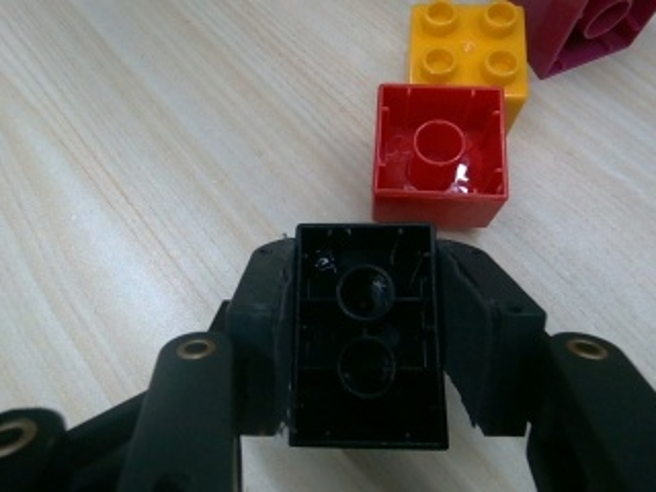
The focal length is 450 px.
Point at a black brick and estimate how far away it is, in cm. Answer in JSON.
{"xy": [367, 329], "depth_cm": 8.8}
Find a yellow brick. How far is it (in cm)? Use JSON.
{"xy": [468, 52], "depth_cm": 12.1}
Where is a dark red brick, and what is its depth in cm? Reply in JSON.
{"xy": [595, 31], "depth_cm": 12.8}
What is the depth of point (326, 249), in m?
0.093
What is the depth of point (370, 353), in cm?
8.4
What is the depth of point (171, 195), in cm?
13.7
